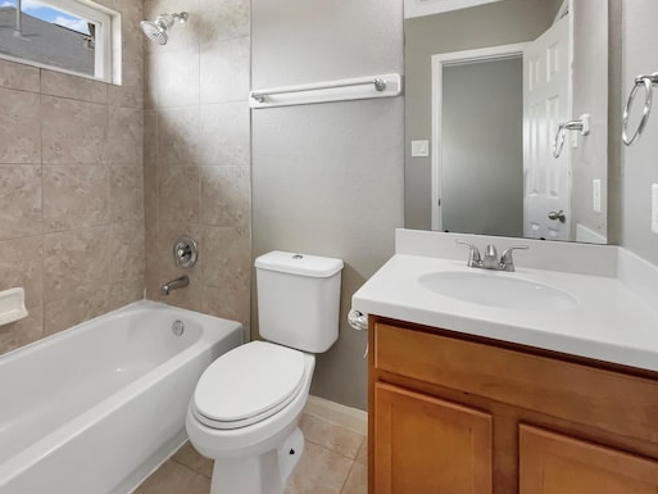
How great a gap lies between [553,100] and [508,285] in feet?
2.20

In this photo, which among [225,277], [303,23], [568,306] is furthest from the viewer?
[225,277]

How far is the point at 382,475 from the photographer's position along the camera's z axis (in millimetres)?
1088

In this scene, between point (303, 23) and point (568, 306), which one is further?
point (303, 23)

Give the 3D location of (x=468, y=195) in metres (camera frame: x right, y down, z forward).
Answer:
(0.54, -0.20, 1.48)

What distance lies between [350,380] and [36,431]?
1.39 metres

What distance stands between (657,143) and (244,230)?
5.19ft

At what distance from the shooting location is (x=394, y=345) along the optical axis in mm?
1029

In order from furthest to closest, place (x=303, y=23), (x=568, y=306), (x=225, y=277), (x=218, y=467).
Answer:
1. (x=225, y=277)
2. (x=303, y=23)
3. (x=218, y=467)
4. (x=568, y=306)

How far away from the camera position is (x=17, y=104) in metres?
1.50

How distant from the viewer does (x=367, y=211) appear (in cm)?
164

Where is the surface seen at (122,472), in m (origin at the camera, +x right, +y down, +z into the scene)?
(-0.75, 0.81, 1.31)

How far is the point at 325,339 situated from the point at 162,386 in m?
0.69

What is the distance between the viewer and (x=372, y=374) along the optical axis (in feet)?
3.52

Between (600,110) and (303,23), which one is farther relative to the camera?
(303,23)

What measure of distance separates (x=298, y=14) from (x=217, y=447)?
180 cm

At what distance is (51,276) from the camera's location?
5.63ft

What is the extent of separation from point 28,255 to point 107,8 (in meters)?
1.38

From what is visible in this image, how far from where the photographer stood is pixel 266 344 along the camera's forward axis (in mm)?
1605

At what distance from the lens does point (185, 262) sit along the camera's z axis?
6.67 ft

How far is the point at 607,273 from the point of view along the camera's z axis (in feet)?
4.26

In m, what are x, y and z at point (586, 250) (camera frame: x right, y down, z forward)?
(0.86, 0.01, 1.32)

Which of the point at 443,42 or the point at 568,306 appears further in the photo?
the point at 443,42
